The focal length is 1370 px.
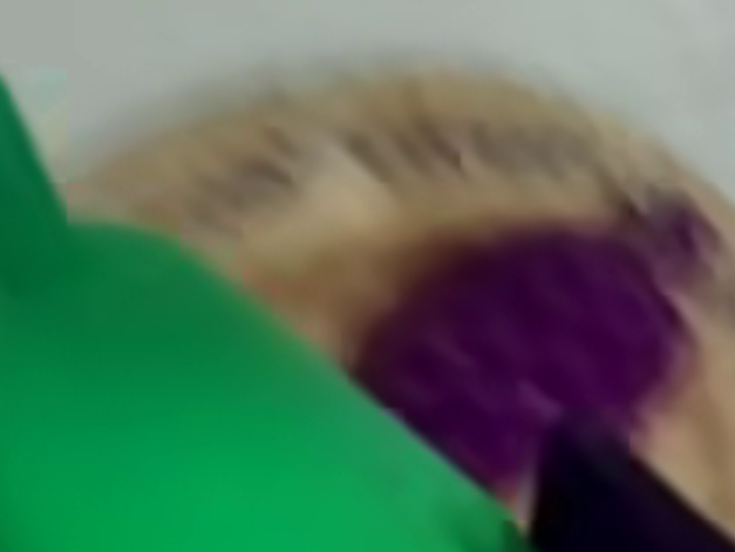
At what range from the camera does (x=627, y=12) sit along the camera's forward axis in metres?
0.46

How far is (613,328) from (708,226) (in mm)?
82

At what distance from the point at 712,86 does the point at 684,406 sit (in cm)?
11.3

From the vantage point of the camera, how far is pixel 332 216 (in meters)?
0.41

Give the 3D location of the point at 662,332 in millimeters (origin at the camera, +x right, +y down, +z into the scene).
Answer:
(87, 17, 397)

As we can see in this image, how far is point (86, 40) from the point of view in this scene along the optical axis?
1.323 feet

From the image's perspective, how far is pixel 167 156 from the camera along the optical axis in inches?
15.67

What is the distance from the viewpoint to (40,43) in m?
0.40

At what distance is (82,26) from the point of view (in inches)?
15.87

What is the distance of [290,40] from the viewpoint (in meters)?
0.42

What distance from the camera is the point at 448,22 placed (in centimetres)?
44.0

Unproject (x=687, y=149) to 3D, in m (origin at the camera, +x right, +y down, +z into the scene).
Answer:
(0.111, -0.043, 0.463)

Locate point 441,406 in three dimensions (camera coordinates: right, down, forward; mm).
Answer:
(21, 36, 381)

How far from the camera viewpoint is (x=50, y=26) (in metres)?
0.40

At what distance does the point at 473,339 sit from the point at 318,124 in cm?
8.2
